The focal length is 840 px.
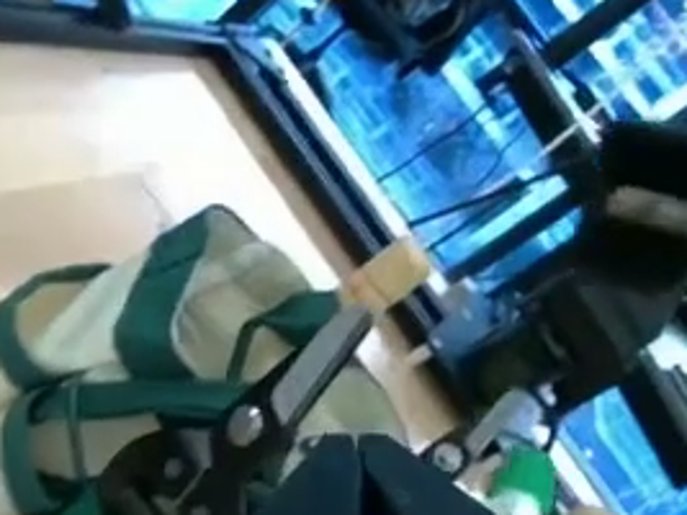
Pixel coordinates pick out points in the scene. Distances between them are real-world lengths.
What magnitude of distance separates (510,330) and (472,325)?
2.78 inches

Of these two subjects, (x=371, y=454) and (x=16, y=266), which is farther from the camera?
(x=16, y=266)

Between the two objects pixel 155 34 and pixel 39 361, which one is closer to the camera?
pixel 39 361

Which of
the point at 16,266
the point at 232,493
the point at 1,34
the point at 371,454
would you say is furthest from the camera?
the point at 1,34

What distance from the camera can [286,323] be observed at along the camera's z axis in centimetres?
26.7

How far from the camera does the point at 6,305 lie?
226mm

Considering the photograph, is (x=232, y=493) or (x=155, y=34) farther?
(x=155, y=34)

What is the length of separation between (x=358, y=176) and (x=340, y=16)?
2.503m

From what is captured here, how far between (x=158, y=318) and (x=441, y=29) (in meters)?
3.122

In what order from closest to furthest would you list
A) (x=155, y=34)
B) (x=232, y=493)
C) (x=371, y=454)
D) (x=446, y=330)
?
(x=371, y=454) → (x=232, y=493) → (x=155, y=34) → (x=446, y=330)

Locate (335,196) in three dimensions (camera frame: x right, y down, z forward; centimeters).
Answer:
(-0.9, -5.0, 72.2)

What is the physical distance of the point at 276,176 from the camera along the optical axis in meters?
0.692

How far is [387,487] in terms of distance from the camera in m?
0.086

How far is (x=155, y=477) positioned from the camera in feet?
0.622

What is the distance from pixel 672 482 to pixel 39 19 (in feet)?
3.097

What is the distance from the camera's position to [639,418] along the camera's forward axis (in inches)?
44.06

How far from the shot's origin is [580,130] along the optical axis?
1.277 m

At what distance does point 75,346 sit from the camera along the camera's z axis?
0.712ft

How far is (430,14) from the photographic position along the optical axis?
315.6cm

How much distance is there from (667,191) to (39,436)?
0.771 ft

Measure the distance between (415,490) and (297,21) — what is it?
10.776 ft

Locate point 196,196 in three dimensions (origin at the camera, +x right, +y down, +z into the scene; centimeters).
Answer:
(-10.1, -4.0, 56.5)

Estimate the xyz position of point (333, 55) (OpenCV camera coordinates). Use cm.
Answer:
(-5.1, -78.2, 333.5)
